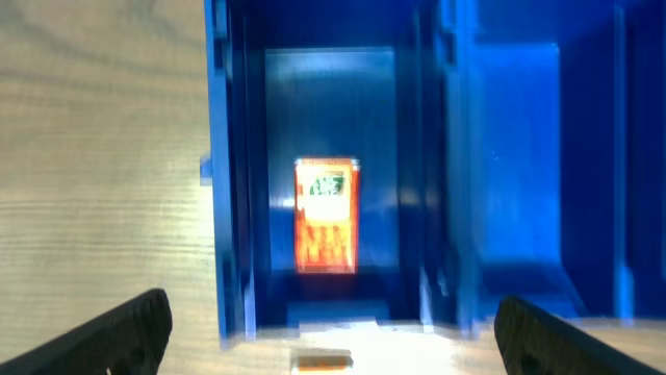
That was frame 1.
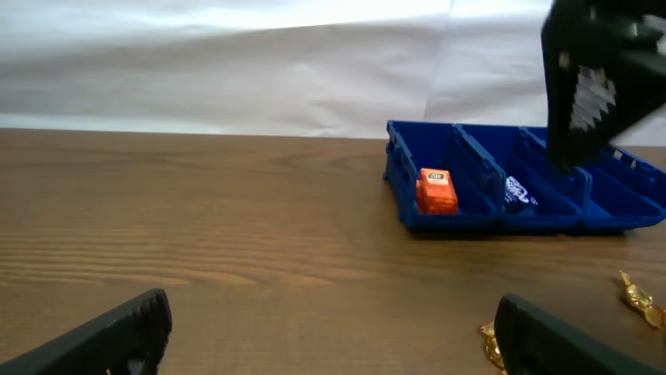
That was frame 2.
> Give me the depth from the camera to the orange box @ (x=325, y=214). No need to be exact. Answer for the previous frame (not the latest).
17 cm.
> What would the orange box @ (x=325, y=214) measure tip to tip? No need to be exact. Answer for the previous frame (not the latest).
6 cm.
